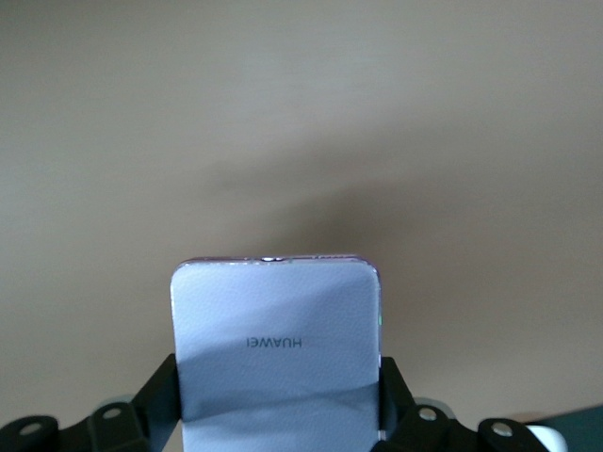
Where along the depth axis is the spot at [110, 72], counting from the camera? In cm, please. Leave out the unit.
32.9
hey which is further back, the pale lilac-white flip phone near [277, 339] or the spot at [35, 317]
spot at [35, 317]
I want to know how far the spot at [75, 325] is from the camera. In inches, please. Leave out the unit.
16.2
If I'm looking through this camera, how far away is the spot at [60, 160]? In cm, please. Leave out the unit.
35.5
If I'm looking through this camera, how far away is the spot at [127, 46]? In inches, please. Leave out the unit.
12.7
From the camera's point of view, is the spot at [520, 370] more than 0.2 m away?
yes
